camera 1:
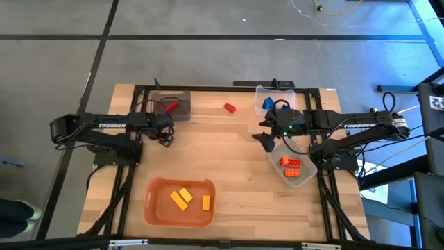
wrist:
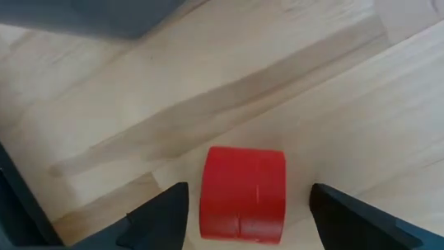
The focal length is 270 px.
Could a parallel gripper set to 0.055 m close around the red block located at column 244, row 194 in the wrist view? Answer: yes
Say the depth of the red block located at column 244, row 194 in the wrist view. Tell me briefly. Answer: The depth is 0.097 m.
